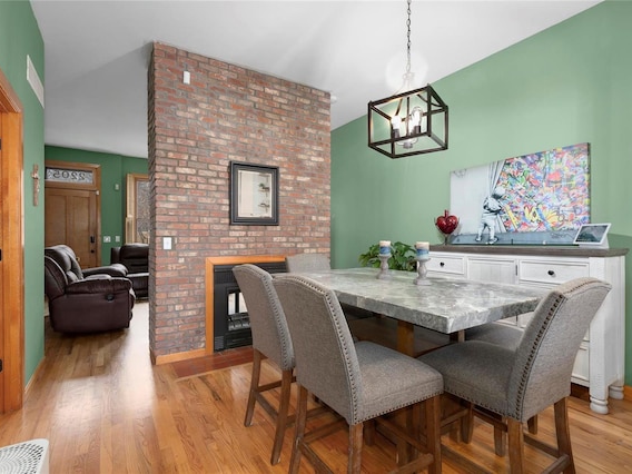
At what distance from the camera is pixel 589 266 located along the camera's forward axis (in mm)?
2175

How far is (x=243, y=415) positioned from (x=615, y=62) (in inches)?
140

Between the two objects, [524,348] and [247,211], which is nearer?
[524,348]

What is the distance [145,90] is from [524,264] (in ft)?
14.5

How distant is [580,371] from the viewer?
7.41ft

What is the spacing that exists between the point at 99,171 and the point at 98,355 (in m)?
4.97

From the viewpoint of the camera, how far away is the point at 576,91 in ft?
8.60

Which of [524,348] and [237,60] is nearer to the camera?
[524,348]

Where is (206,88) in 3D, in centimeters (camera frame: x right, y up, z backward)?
(-107, 145, -323)

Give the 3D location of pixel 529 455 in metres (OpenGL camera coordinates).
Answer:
(1.11, -1.14, -1.74)

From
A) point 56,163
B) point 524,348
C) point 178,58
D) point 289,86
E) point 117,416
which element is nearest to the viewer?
point 524,348

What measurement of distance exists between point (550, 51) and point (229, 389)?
374 cm

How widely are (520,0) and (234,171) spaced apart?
9.00ft

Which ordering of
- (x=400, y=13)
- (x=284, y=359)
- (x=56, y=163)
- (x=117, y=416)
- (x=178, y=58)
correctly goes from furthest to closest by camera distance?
(x=56, y=163) → (x=178, y=58) → (x=400, y=13) → (x=117, y=416) → (x=284, y=359)

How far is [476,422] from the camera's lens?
205 cm

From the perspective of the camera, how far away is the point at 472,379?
1.35 meters

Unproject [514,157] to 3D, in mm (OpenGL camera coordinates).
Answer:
(1777, 712, -2998)

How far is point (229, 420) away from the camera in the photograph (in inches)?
81.4

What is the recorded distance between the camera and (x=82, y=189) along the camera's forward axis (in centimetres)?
660

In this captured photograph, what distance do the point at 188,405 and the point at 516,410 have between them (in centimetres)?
196

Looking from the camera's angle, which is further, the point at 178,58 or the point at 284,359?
the point at 178,58

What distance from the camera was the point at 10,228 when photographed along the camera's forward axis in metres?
2.15

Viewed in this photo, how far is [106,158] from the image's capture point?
686 cm
